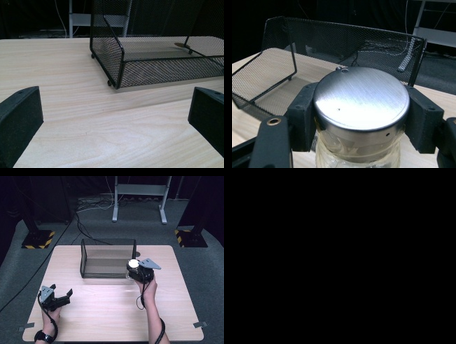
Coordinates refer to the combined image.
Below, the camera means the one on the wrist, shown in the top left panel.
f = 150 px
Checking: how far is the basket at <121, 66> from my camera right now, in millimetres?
Roughly 223 mm

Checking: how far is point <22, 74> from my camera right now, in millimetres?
Roughly 265 mm

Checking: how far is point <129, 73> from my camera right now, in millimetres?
Roughly 238 mm

